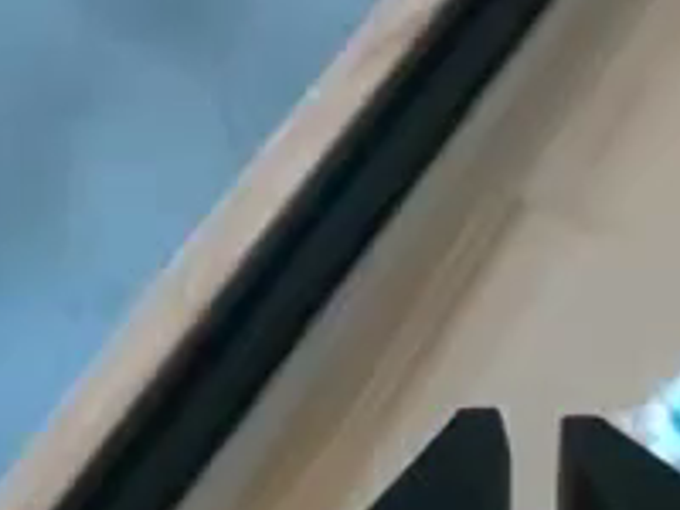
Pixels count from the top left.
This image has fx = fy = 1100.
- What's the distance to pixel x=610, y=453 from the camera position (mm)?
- around 92 mm
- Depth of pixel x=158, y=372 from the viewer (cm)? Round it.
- around 28 cm
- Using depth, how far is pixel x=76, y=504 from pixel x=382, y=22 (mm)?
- around 157 mm
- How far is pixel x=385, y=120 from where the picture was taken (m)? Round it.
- around 0.31 m
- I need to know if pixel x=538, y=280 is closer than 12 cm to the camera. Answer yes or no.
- no
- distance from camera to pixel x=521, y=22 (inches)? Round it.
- around 13 in
